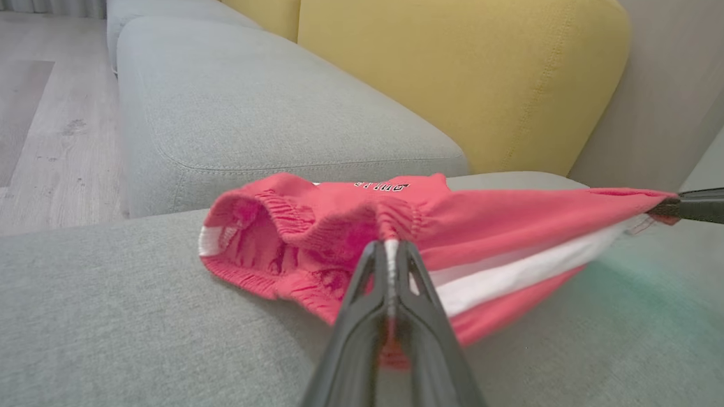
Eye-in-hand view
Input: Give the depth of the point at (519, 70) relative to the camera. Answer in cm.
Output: 63.9 cm
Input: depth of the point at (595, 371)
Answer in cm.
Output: 20.4 cm
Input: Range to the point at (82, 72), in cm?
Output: 158.6 cm
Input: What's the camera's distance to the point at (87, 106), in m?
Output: 1.295 m
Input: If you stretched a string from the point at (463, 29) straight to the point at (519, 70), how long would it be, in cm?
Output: 17.4 cm
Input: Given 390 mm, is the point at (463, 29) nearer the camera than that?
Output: no
